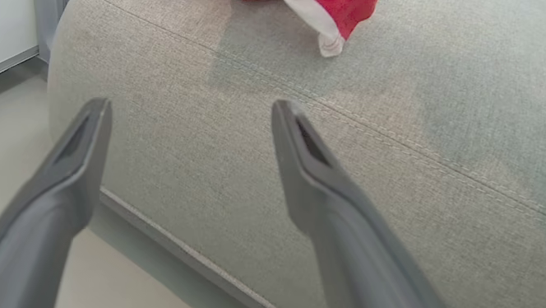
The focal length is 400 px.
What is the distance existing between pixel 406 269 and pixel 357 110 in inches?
9.99

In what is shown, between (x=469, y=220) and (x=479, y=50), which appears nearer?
(x=469, y=220)

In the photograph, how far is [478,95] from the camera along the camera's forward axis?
33.9cm

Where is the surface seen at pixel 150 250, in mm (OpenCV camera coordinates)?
(-162, 130, 537)

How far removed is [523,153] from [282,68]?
17.6cm

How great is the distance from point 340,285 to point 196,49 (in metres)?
0.284

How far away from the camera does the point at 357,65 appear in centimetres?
33.3

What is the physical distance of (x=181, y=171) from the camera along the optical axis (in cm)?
36.4

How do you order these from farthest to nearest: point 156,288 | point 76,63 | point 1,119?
point 1,119
point 156,288
point 76,63

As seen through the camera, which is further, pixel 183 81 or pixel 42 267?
pixel 183 81

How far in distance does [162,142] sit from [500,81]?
11.17 inches

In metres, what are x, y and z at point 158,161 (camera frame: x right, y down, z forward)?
(-0.106, 0.008, 0.368)

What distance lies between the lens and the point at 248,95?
0.321 m

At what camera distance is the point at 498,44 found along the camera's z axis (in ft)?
1.303

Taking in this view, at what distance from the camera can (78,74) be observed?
0.360 meters

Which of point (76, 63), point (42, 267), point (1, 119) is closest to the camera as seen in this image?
point (42, 267)

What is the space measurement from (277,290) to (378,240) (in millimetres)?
342

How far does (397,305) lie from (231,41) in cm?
29.1

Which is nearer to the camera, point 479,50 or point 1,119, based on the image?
point 479,50

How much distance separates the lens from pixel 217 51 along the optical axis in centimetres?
32.6

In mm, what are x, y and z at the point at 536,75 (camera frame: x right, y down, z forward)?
(219, -68, 378)

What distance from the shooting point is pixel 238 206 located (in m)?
0.358

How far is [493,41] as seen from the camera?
39.9 centimetres
